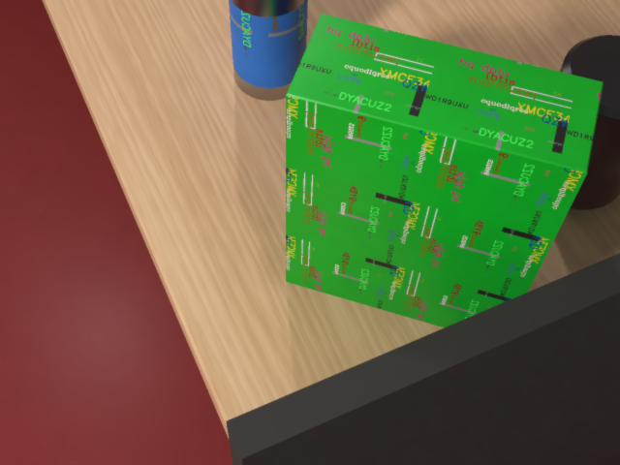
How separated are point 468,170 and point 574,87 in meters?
0.069

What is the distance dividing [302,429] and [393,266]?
157 mm

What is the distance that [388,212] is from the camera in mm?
496

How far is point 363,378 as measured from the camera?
1.412 ft

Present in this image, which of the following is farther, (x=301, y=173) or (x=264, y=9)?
(x=264, y=9)

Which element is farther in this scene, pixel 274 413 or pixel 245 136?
pixel 245 136

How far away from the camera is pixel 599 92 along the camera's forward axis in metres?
0.444

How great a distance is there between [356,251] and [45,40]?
4.158ft

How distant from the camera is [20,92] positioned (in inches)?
61.69

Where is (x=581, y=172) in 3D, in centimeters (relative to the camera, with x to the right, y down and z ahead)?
(13.0, -2.8, 41.9)

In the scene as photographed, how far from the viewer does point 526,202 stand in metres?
0.451

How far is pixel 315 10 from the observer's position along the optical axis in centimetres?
74.5

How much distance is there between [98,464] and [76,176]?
49.9 cm

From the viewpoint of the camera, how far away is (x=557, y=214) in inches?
17.74

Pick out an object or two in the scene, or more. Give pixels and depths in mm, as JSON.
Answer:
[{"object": "box", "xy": [427, 170], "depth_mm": 454}]

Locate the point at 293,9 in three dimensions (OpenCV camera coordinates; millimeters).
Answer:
(-12, -157, 617)

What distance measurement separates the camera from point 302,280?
59.5cm
